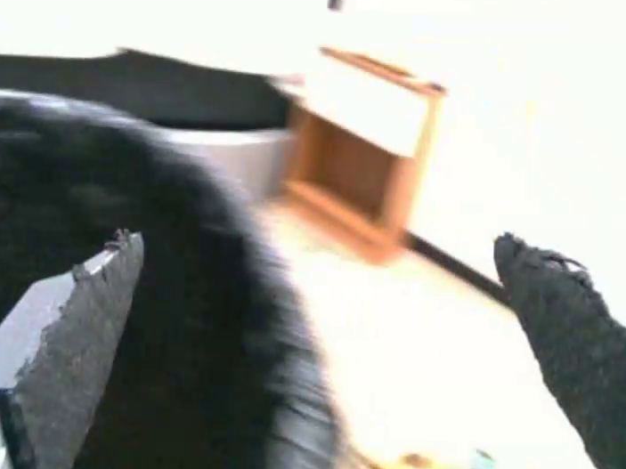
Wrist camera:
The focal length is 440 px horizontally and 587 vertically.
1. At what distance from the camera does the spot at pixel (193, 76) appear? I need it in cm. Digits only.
109.2
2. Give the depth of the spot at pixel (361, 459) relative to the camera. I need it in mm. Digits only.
683
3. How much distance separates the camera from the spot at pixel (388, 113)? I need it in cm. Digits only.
132.7
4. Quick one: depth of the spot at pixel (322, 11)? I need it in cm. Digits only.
160.2
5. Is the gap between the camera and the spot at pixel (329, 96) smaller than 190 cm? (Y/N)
Y
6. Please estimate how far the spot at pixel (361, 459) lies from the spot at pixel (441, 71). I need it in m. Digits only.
1.171
